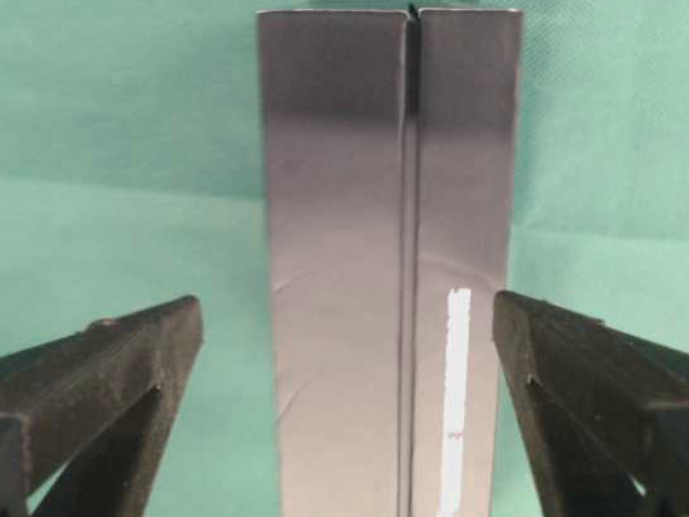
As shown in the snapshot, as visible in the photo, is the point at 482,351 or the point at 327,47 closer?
the point at 327,47

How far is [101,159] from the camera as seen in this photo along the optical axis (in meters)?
0.272

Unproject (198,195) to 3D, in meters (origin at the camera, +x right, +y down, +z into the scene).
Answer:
(-0.049, -0.021, 0.274)

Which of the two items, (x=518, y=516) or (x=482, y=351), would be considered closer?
(x=482, y=351)

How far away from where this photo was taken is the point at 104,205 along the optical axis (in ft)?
0.913

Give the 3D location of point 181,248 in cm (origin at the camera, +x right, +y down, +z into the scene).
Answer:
(-5.6, -0.3, 28.1)

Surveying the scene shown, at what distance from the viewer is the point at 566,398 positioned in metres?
0.122

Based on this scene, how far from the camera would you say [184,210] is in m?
0.276

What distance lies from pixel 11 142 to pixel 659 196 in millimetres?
212

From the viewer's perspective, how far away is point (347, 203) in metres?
0.178

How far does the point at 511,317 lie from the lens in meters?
0.152

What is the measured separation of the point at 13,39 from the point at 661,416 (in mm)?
235

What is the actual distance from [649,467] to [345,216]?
0.098m

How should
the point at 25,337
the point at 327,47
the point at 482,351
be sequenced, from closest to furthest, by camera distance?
the point at 327,47 → the point at 482,351 → the point at 25,337

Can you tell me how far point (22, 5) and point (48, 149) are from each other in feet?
0.148

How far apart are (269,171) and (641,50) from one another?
0.134 metres

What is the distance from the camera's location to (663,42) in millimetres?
246

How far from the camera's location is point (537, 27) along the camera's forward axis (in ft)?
0.811

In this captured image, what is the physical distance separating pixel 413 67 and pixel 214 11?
0.108 meters

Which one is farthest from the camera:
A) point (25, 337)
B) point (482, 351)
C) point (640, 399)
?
point (25, 337)

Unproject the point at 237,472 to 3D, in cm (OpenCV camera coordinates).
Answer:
(-4.1, 8.2, 31.2)

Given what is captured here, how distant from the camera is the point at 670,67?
0.814 feet
